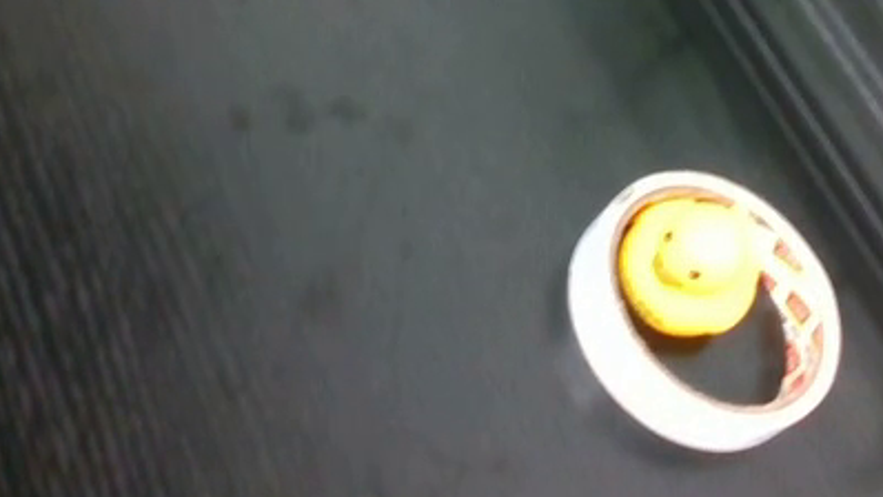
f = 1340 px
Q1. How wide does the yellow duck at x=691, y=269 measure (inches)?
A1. about 1.9 inches

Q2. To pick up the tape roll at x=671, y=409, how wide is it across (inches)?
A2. about 3.6 inches

